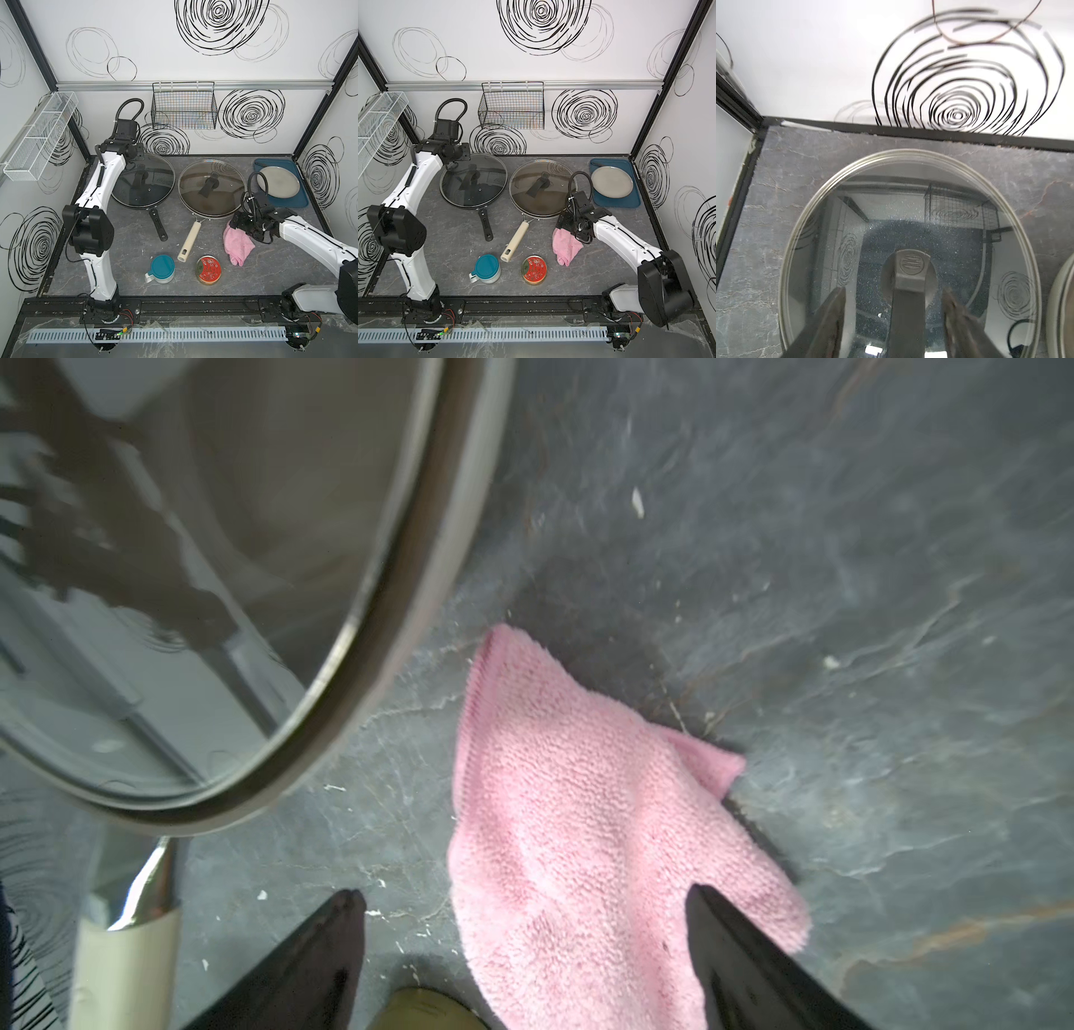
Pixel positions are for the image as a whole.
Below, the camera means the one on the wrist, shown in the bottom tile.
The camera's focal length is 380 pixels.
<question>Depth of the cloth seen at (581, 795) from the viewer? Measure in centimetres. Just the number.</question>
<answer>13.0</answer>
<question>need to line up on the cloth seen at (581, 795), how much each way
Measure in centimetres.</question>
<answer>1.8 to the right and 0.1 up</answer>
